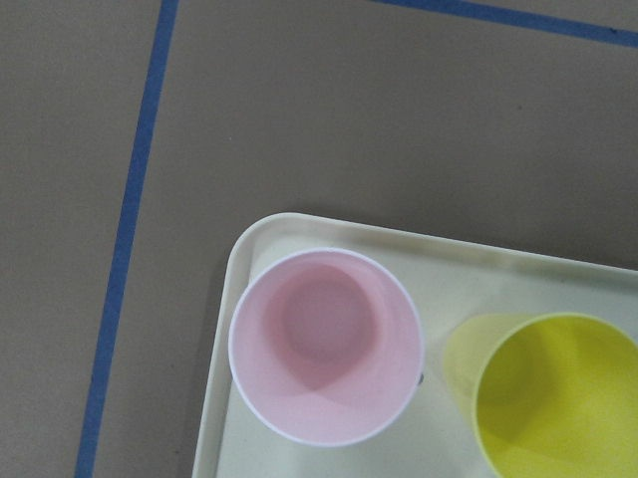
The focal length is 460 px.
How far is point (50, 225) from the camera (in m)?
0.268
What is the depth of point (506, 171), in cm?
27.2
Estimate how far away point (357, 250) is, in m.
0.267
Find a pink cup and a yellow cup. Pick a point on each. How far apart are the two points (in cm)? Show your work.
Pink cup: at (326, 339), depth ≈ 26.3 cm
Yellow cup: at (543, 385), depth ≈ 24.7 cm
Difference in the image plane ≈ 11.8 cm
Depth difference = 26.3 - 24.7 = 1.6 cm
Straight-line distance = √(difference in the image plane² + depth difference²) = √(11.8² + 1.6²) = 11.9 cm
